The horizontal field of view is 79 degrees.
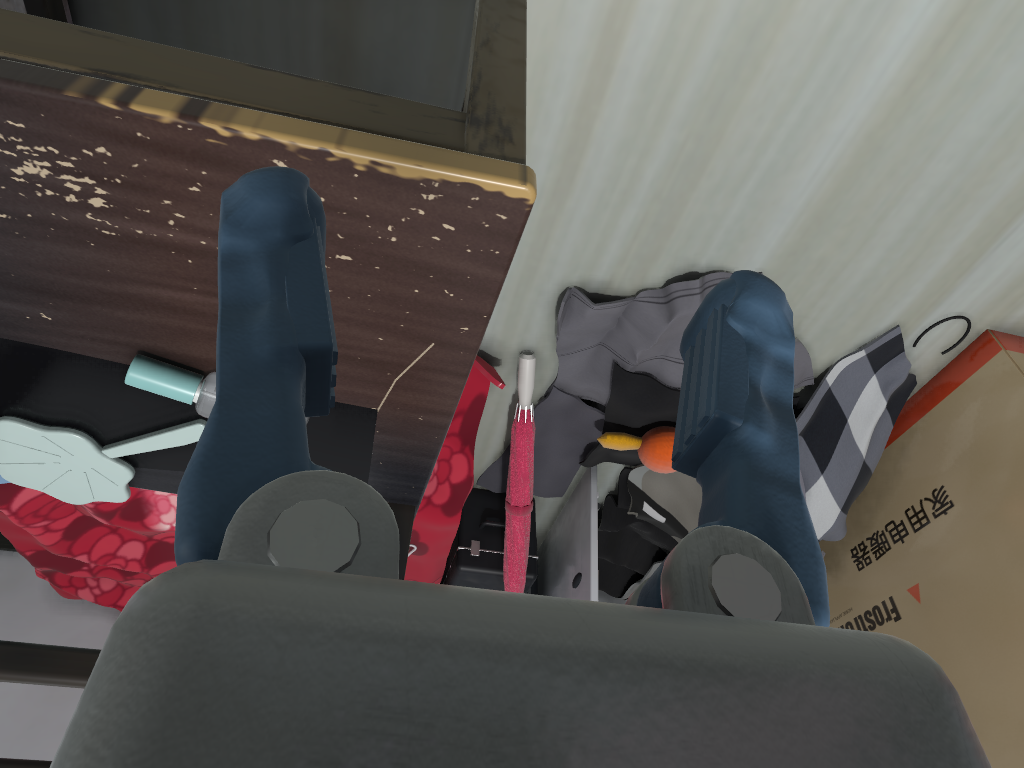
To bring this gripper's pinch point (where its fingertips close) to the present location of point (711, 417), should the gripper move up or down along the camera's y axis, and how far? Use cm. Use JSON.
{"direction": "down", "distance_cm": 2.8}

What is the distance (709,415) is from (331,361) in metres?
0.058

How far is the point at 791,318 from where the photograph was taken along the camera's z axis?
116 millimetres

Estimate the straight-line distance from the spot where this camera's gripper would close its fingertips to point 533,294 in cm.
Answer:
85.2

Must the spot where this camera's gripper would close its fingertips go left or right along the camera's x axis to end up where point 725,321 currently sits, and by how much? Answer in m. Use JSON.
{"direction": "right", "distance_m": 0.037}

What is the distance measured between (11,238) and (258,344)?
0.373 meters

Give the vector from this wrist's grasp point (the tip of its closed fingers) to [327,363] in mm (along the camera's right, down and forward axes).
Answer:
(-27, 20, -34)

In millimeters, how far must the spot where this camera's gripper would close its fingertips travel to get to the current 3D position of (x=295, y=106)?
268

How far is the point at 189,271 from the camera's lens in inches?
14.35

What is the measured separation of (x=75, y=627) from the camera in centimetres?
130.8

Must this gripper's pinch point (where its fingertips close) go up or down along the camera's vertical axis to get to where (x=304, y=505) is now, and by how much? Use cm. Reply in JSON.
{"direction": "down", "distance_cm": 3.6}

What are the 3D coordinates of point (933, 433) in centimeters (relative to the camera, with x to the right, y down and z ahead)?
(73.9, 8.7, 107.9)

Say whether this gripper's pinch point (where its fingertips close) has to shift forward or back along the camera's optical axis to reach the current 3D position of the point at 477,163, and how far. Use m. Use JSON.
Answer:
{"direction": "forward", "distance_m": 0.205}

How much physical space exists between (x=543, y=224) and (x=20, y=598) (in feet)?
4.489

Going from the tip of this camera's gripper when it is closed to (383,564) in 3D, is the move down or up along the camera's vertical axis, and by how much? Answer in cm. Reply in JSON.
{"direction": "down", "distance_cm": 4.2}

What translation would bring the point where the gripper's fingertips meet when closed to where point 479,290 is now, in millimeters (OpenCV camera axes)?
(-21, -34, 253)

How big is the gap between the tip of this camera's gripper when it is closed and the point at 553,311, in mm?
876

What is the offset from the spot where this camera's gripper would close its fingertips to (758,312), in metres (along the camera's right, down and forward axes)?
(0.043, 0.010, -0.009)

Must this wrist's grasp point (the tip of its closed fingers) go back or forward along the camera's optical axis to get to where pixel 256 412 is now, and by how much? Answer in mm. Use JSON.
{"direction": "back", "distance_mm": 46}

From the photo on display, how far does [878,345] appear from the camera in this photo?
1.033m
